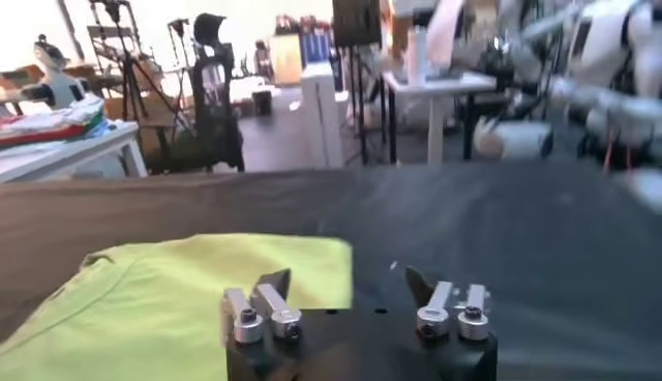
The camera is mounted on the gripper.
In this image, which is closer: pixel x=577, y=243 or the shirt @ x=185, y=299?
The shirt @ x=185, y=299.
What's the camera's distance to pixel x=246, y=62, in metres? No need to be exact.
The depth is 7.06 m.
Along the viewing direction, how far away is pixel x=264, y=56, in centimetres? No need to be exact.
706 cm.
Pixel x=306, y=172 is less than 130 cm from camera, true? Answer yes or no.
Yes
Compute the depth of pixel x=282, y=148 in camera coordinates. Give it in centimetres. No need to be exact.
355 cm or so.
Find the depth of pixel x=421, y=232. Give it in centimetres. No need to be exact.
Roughly 39 cm from the viewpoint.
